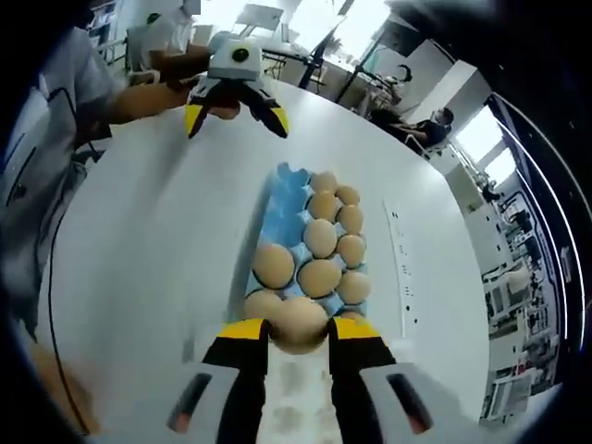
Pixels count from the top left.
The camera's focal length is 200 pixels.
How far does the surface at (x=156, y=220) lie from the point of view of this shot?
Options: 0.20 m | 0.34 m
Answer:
0.20 m
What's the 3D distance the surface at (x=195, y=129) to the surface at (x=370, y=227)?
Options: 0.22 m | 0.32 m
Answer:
0.32 m
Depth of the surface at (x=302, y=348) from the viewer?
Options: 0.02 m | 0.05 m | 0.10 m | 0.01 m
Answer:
0.10 m
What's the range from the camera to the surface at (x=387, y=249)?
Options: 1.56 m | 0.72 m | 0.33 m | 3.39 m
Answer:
0.33 m
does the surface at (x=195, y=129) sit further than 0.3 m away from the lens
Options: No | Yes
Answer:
No
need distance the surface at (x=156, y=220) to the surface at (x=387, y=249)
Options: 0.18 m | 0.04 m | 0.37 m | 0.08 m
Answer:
0.37 m
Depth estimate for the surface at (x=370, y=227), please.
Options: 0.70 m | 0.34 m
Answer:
0.34 m
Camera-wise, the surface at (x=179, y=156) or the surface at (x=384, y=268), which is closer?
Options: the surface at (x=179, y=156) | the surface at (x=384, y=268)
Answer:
the surface at (x=179, y=156)
